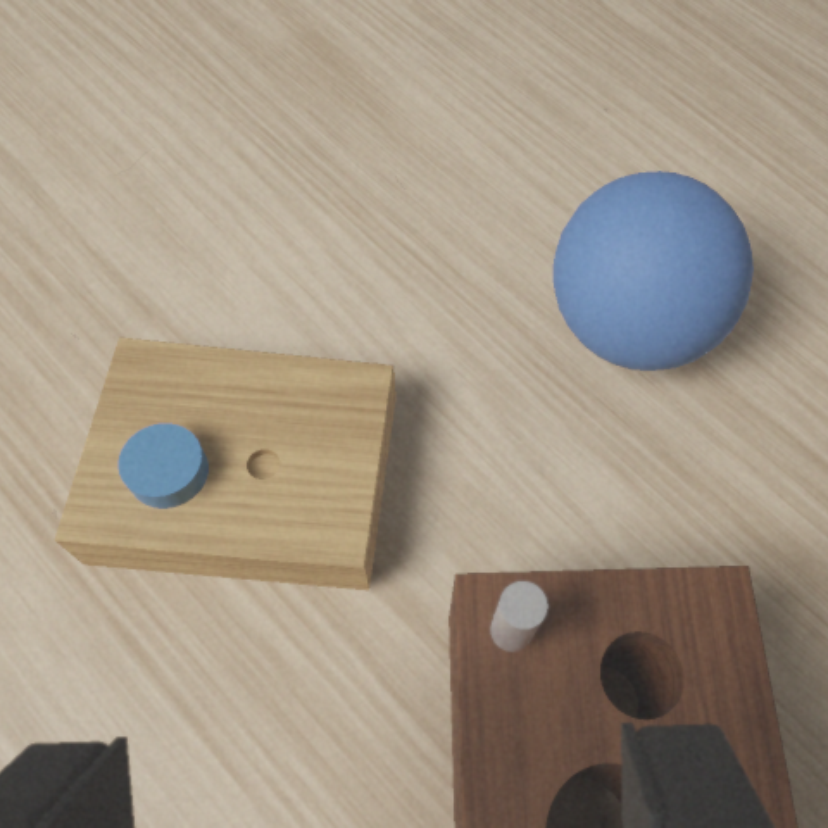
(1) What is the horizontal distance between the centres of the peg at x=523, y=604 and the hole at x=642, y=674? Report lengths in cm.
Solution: 3.4 cm
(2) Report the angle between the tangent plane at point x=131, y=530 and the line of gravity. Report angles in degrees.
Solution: 90°
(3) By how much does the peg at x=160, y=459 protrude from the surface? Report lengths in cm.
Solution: 1.0 cm
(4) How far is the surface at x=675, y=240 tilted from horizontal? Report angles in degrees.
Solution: 21°
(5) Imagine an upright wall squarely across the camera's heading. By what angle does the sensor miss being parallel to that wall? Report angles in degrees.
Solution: 63°
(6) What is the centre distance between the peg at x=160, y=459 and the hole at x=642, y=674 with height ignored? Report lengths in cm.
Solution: 14.5 cm
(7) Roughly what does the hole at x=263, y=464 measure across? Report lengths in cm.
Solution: 1.0 cm
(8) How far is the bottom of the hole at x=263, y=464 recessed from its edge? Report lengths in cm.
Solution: 0.4 cm
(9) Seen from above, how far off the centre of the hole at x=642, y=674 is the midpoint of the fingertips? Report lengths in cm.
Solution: 6.7 cm
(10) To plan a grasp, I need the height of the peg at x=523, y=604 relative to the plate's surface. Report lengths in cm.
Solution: 2.6 cm
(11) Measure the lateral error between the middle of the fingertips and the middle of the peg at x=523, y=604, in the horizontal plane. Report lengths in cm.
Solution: 4.8 cm
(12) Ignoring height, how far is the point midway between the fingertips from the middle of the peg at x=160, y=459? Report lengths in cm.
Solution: 11.3 cm
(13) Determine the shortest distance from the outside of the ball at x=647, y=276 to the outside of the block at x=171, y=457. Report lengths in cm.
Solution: 5.9 cm
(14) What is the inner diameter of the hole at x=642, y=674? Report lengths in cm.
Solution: 2.1 cm
